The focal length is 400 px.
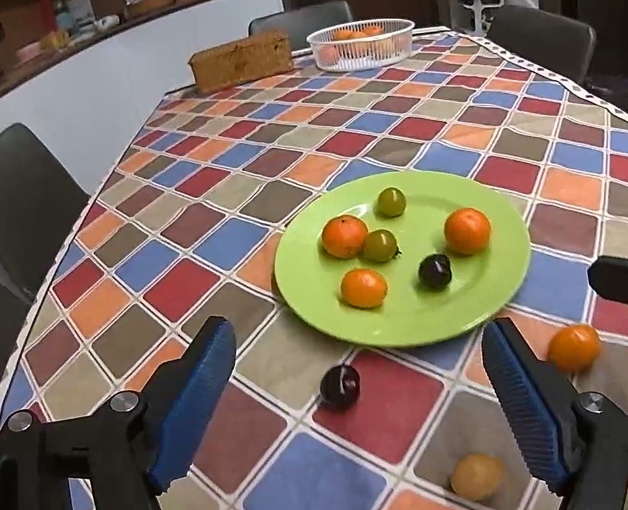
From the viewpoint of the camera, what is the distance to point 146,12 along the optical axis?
5.448ft

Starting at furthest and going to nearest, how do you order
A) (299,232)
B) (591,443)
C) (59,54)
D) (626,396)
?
(59,54) → (299,232) → (626,396) → (591,443)

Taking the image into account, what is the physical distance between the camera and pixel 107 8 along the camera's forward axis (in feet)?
5.657

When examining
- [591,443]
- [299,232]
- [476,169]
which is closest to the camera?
[591,443]

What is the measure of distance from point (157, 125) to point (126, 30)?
127.7cm

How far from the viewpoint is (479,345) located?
0.263 metres

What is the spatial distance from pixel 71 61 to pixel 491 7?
209.5 cm

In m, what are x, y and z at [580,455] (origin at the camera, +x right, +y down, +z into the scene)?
(0.051, 0.042, 0.060)

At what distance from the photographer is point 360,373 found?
0.273m

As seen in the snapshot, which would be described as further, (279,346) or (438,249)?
(438,249)

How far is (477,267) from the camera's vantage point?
1.010ft

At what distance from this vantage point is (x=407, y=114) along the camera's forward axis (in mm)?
578

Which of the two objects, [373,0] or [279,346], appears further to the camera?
[373,0]

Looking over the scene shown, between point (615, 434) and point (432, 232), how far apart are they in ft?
1.010

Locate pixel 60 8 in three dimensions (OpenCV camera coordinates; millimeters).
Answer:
(-1514, -1340, 1628)

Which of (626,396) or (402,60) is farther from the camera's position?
(402,60)

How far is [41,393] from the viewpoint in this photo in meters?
0.311

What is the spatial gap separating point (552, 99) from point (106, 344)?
0.709 metres

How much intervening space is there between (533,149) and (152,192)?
0.537 metres

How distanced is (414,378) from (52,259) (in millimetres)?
992

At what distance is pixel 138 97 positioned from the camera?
6.030 ft

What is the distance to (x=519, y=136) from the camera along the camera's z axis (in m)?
0.464

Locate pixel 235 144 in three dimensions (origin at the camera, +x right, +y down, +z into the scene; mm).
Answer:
(-130, -178, 629)
